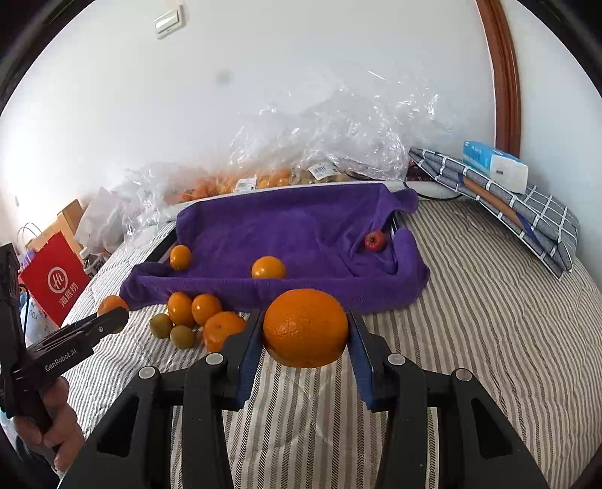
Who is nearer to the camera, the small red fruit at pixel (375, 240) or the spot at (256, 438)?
The nearer one is the spot at (256, 438).
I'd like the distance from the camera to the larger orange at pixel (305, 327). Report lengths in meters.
The depth is 0.096 m.
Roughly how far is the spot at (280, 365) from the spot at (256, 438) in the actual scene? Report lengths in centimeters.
Around 6.5 cm.
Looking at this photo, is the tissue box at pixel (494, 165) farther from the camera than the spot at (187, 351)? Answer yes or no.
Yes.
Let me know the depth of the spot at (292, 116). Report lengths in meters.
Depth: 0.428 m.
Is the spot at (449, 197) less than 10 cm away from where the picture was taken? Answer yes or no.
No.
